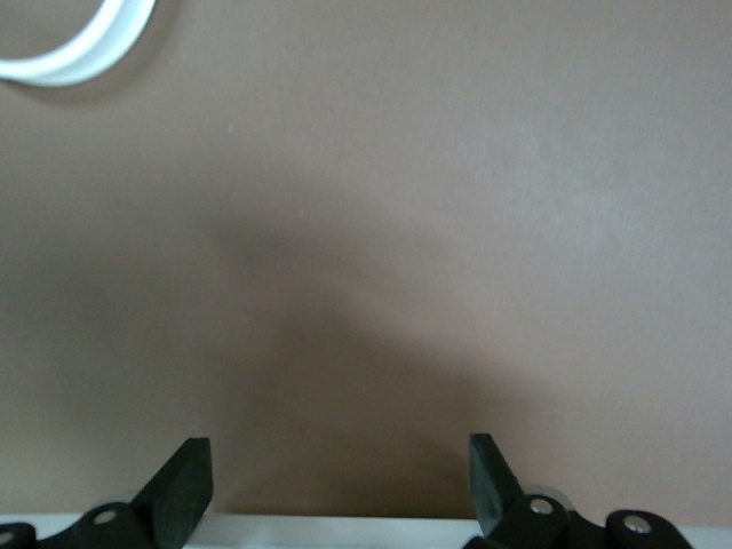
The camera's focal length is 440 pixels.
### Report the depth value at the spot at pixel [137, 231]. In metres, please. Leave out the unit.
0.275

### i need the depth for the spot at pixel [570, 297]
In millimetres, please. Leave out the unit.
256

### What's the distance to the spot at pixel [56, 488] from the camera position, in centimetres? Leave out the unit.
32.1

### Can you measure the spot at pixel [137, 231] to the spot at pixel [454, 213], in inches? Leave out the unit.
7.7

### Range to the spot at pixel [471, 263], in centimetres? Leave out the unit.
25.8

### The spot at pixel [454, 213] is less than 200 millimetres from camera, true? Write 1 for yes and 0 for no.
0

